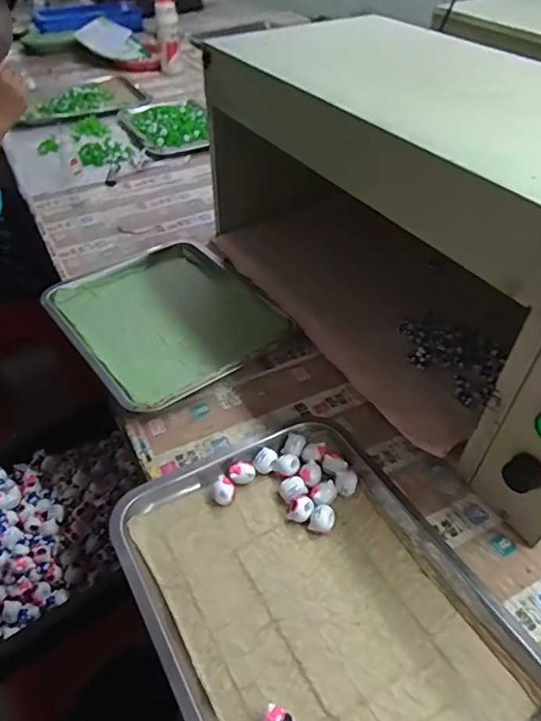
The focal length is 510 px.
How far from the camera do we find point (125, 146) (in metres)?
1.16

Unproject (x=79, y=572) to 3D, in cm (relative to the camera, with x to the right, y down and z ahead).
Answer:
(-24.8, 27.6, 63.5)

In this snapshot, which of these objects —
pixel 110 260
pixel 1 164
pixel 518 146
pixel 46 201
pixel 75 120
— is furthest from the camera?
pixel 75 120

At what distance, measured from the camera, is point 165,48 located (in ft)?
5.21

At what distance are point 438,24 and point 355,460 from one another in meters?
0.71

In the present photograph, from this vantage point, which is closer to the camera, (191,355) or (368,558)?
(368,558)

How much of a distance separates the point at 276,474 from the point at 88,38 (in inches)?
62.47

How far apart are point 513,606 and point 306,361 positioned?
34.5 centimetres

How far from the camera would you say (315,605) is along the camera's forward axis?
41.8cm

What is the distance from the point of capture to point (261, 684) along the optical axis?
374 millimetres

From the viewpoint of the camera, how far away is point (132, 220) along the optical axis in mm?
936

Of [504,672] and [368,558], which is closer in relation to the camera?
[504,672]

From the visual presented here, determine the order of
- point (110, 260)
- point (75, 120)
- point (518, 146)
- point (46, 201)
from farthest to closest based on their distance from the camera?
point (75, 120) → point (46, 201) → point (110, 260) → point (518, 146)

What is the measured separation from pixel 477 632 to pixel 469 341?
0.35m

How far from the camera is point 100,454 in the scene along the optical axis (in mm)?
795

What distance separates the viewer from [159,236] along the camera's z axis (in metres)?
0.88

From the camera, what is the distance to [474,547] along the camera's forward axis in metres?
0.47

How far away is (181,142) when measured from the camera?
1.19 m

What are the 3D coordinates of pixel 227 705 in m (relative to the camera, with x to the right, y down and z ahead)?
(-0.032, 0.258, 0.361)

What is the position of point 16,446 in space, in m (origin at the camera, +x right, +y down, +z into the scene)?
(-0.384, 0.132, 0.754)

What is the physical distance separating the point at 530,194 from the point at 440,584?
320 mm

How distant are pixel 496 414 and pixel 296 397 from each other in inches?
8.75
